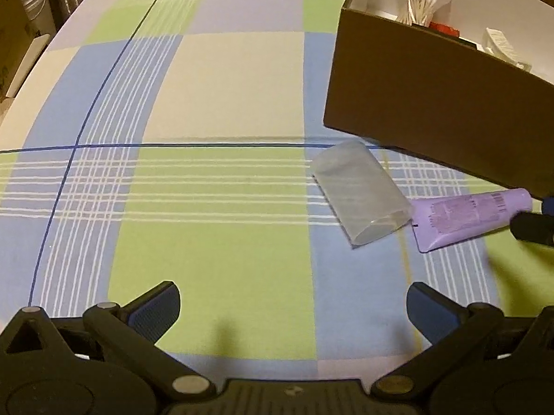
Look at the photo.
The purple tube at column 442, row 220 is at a depth of 0.253 m.
The frosted cup at column 369, row 205 is approximately 0.050 m in width.
The frosted cup at column 369, row 205 sits 0.251 m from the camera.
